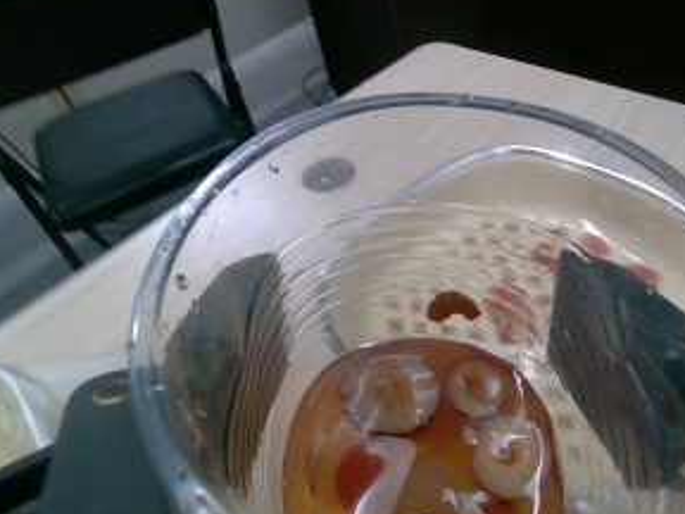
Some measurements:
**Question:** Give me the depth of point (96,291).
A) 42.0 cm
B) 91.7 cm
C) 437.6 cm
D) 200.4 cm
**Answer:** A

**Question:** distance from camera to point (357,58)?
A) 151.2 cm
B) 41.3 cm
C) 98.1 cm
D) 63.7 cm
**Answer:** A

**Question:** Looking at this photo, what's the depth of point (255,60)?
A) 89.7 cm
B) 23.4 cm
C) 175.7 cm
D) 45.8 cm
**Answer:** C

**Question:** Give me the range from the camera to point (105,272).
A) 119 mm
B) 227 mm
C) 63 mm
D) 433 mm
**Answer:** D

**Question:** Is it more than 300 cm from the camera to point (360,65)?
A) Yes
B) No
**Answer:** B

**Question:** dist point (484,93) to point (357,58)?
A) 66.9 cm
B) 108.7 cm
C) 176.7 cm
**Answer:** B

